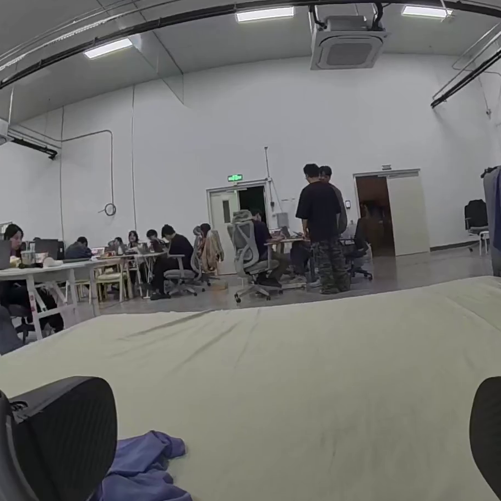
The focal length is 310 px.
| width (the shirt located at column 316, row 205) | 0.52 m. |
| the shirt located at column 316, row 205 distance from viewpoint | 3.79 m. |
